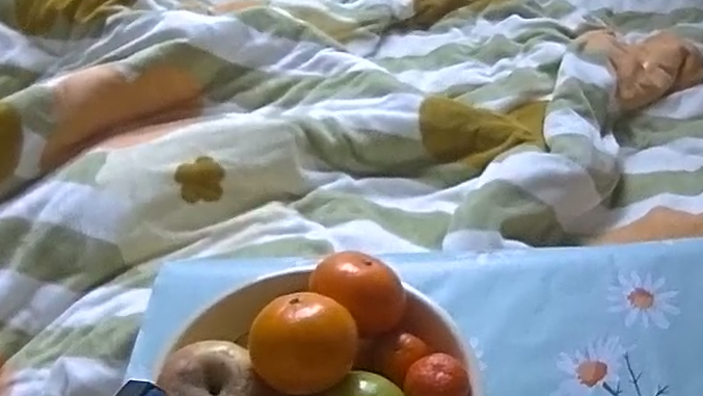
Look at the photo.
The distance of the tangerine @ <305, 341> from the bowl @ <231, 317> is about 111mm.
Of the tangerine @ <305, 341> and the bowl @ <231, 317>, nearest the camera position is the tangerine.
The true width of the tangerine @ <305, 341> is 57mm.
